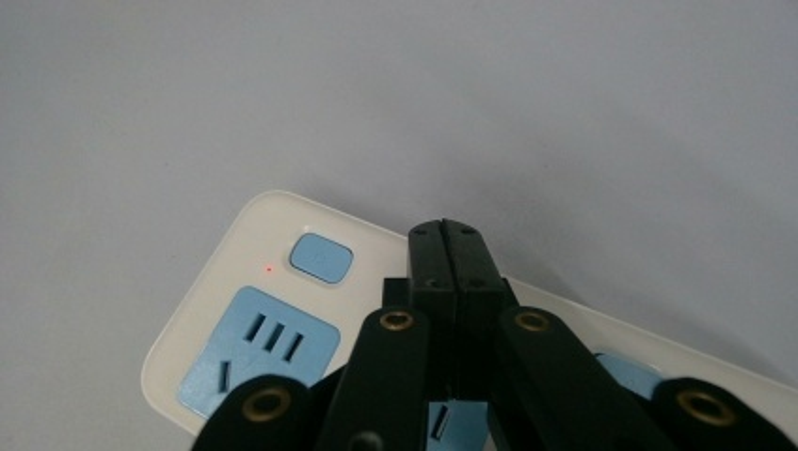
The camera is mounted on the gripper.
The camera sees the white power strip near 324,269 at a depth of 4.6 inches.
